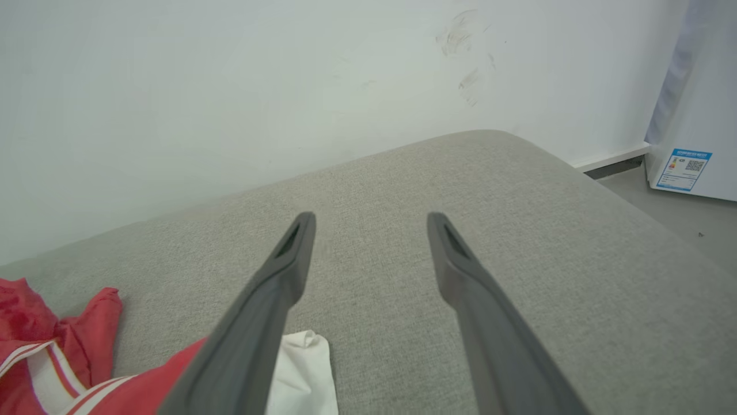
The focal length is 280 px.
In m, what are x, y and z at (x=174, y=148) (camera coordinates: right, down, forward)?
(-0.378, -0.109, 0.540)

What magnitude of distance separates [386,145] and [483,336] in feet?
1.889

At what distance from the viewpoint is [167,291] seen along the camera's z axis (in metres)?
0.274

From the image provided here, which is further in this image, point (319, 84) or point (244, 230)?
point (319, 84)

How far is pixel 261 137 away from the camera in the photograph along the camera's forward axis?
560mm

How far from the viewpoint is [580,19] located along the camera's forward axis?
0.543 meters

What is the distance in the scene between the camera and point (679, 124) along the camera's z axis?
1.993 ft

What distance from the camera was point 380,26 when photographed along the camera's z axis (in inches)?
19.41

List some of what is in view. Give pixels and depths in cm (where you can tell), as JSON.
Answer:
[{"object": "pale wall", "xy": [230, 86], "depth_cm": 50.0}, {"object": "garment", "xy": [34, 345]}, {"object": "blue label", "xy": [684, 168]}]

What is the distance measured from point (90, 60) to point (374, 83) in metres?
0.484

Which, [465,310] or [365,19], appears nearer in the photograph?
[465,310]

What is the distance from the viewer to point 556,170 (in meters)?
0.326

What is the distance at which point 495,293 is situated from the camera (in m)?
0.072

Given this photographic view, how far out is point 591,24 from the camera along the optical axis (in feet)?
1.814

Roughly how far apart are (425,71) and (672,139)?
24.38 inches

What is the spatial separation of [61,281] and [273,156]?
37.3cm

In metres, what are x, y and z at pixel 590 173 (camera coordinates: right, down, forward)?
(0.620, -0.087, 0.766)

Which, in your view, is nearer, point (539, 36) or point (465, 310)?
point (465, 310)
